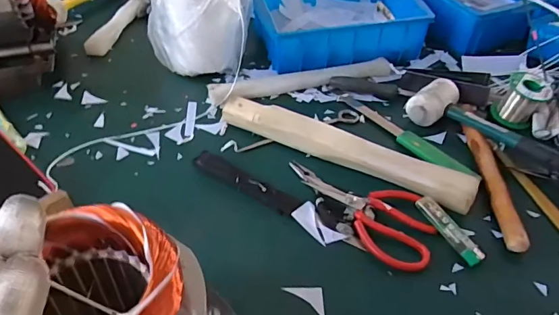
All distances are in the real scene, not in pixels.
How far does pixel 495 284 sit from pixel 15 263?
0.417 metres

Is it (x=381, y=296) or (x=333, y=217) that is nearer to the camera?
(x=381, y=296)

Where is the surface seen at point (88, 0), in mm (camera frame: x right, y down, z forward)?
(-392, -322, 870)

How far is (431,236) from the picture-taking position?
0.456 meters

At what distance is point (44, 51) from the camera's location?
672 mm

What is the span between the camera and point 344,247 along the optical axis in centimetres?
45.1

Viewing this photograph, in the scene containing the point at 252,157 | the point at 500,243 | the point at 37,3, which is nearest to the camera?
the point at 500,243

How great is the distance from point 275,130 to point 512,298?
12.64 inches

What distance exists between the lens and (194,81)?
683 mm

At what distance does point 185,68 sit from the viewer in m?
0.669

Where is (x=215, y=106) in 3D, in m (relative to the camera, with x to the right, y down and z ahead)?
(-0.095, -0.075, 0.629)

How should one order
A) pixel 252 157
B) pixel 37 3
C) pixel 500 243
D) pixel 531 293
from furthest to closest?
pixel 37 3, pixel 252 157, pixel 500 243, pixel 531 293

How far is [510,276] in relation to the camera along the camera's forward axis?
427 mm

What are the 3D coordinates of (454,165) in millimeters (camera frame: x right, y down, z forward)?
(218, 10, 531)

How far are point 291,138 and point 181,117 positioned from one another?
0.580 ft

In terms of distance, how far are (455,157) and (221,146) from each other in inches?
12.19

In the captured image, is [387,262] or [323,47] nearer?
[387,262]

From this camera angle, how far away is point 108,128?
1.953 ft

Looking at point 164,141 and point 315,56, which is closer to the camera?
point 164,141

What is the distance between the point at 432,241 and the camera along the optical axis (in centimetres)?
45.3

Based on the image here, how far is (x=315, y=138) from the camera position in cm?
53.6

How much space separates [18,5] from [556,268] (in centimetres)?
76.4

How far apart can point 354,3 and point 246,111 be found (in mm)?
380
